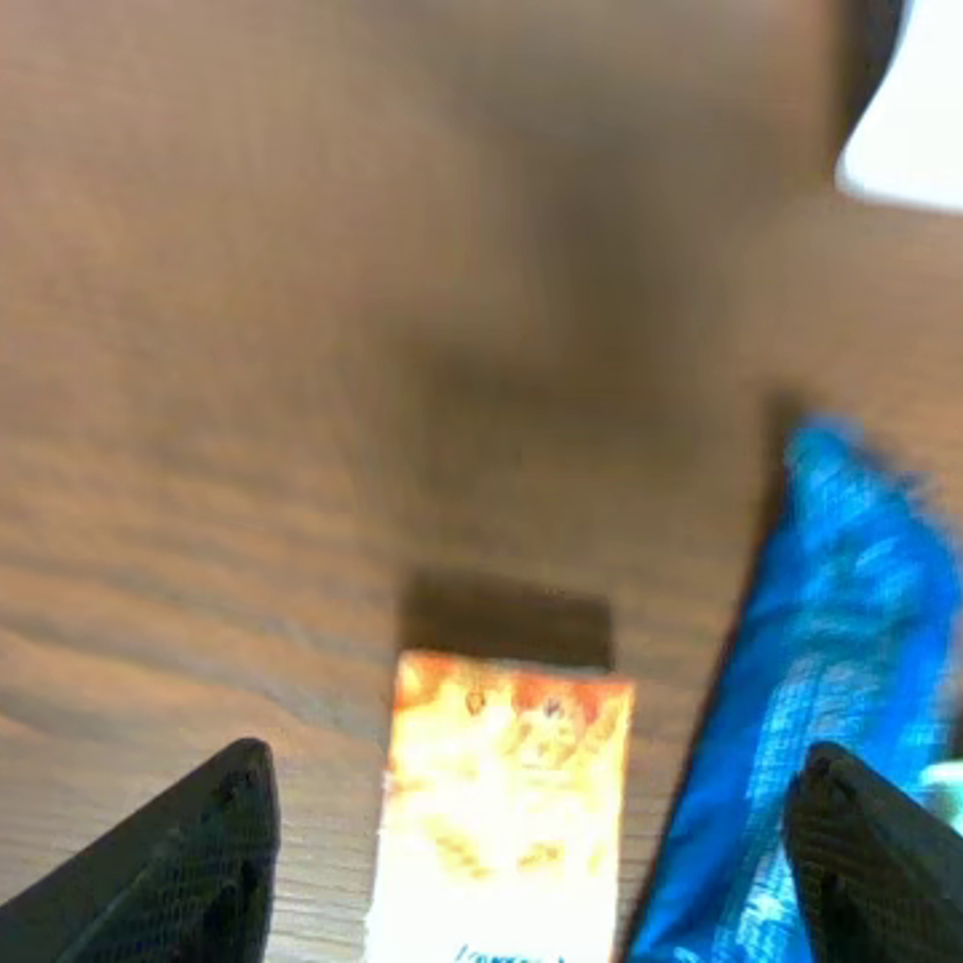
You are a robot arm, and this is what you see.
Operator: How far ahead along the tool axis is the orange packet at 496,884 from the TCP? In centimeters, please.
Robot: About 6.0 cm along the axis.
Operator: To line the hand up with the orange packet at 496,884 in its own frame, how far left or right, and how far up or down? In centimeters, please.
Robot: Move 0.7 cm to the left and 8.8 cm down.
